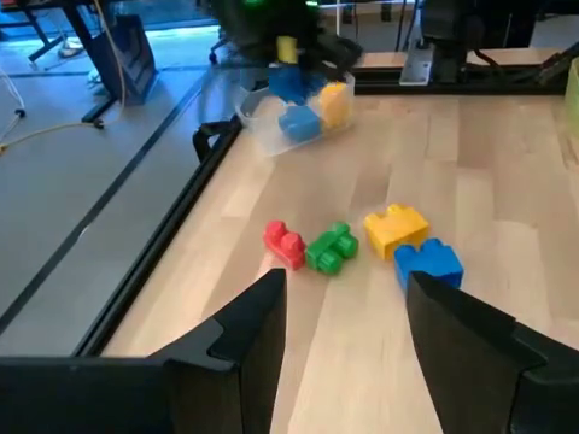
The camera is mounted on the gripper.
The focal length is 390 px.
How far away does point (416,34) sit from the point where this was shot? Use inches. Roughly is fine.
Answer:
Somewhere near 33 in.
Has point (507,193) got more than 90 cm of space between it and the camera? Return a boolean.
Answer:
false
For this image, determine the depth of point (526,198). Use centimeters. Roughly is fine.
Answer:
I'd estimate 50 cm.
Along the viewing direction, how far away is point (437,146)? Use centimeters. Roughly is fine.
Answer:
It's about 61 cm away.
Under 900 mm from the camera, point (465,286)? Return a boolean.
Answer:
true
